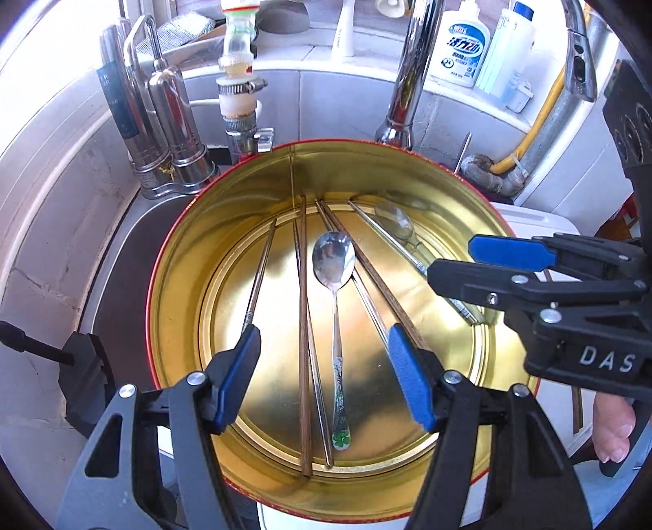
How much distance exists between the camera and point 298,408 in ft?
0.551

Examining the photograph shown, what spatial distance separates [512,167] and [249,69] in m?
0.427

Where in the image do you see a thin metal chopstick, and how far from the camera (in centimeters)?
(261, 269), 22.4 centimeters

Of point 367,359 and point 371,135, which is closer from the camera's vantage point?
point 367,359

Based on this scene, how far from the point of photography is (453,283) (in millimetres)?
106

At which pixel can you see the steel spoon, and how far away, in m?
(335,285), 0.216 m

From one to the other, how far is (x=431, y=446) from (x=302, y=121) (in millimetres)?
443

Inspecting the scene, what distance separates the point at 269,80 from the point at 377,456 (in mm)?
455

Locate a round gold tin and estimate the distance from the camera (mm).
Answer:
[179,261], 156 mm

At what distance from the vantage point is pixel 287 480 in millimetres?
132

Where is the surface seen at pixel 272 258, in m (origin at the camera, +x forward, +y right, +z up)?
(0.231, -0.047, 0.008)

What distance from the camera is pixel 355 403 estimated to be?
0.172 metres

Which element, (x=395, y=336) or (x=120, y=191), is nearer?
(x=395, y=336)

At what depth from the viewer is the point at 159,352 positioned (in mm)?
113

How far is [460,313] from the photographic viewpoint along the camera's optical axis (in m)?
0.212

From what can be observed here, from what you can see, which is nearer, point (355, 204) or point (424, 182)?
point (424, 182)

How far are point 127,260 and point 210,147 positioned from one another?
0.255 metres

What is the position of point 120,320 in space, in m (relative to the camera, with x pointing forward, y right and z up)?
(0.231, -0.253, -0.067)

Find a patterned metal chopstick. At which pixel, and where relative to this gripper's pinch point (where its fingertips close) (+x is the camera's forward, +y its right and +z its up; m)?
(412, 261), offset (0.106, 0.088, 0.040)

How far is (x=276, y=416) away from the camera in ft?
0.537

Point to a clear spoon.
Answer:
(397, 224)

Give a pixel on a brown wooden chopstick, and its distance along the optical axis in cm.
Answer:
[304,326], 20.0 cm

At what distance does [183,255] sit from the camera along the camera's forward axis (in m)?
0.159
